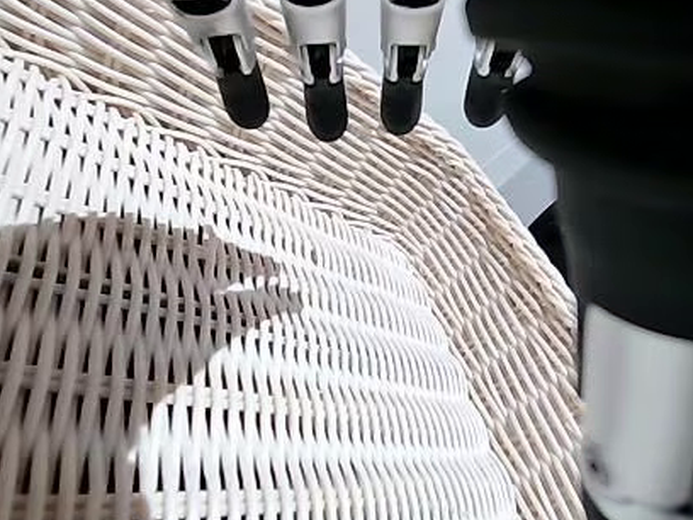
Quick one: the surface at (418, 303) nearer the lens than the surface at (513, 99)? No
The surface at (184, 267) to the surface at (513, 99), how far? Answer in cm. 12.8
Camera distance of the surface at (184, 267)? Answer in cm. 16.7
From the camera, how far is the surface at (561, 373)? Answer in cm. 23.6
